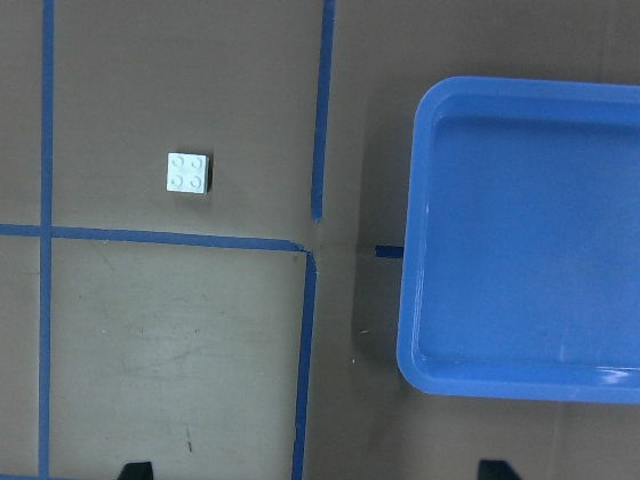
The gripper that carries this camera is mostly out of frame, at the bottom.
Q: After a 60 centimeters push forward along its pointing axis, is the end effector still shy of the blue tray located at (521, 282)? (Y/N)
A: N
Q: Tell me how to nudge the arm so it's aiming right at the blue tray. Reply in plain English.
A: I'd say 18.3 centimeters to the right and 2.2 centimeters up.
